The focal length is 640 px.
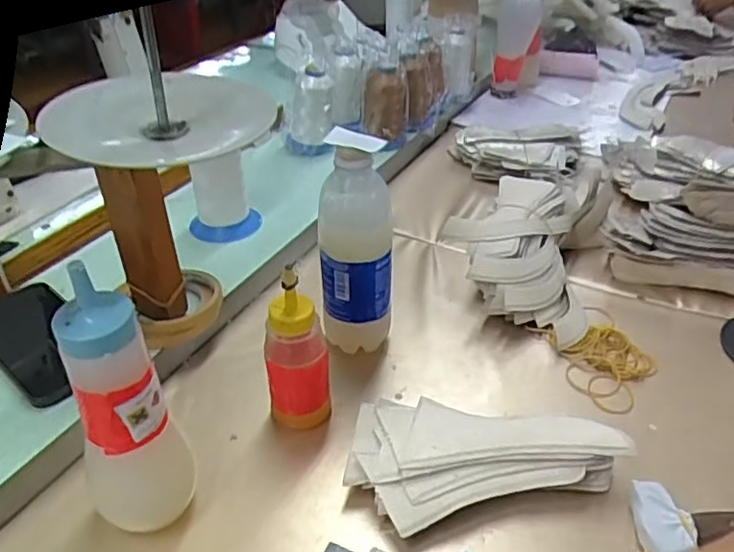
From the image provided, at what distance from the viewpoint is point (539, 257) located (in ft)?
2.15

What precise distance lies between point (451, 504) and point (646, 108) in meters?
0.86

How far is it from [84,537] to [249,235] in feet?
1.21

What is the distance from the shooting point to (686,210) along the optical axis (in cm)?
72.9

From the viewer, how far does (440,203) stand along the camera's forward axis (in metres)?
0.92

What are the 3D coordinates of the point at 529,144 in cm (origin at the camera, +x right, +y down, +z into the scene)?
(22.9, -18.4, 89.4)

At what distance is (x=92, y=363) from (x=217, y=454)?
0.18 m

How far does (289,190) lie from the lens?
0.90 meters

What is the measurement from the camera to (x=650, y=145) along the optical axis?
88.0 cm

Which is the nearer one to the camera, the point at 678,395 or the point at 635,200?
the point at 678,395

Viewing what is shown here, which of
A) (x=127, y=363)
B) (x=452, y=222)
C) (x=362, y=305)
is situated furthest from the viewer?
(x=452, y=222)

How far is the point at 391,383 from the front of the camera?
0.58 m

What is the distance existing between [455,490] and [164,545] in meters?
0.21

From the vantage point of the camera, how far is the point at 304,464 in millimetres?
506

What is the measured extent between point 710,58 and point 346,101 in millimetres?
838

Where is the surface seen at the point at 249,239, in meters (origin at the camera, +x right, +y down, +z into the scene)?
(-0.131, -0.040, 0.714)

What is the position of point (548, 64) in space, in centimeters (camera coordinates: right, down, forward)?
(35.3, -41.1, 124.1)

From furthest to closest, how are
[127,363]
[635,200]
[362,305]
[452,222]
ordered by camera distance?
[635,200], [452,222], [362,305], [127,363]

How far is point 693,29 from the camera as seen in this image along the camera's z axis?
1.33 m

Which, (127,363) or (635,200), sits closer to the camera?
(127,363)

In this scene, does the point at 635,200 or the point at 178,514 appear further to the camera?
the point at 635,200

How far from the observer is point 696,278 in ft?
2.21

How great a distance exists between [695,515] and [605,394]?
0.13 metres
